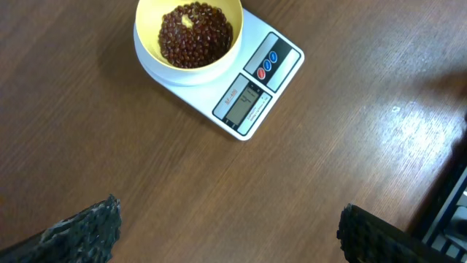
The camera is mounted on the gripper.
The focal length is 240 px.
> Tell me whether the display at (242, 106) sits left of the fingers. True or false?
False
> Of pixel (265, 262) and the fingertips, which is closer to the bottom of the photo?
Pixel (265, 262) is nearer the bottom of the photo than the fingertips.
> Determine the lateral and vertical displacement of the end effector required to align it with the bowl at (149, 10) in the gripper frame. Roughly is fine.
10 centimeters left and 8 centimeters up should do it.
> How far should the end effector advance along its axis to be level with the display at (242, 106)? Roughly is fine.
Around 23 centimeters to go.
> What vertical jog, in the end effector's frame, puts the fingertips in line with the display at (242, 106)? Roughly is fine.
The TCP, moving up or down in gripper coordinates to center on the display at (242, 106), needs to go 4 centimeters down.
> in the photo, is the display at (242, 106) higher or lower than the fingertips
The display at (242, 106) is higher in the photo.
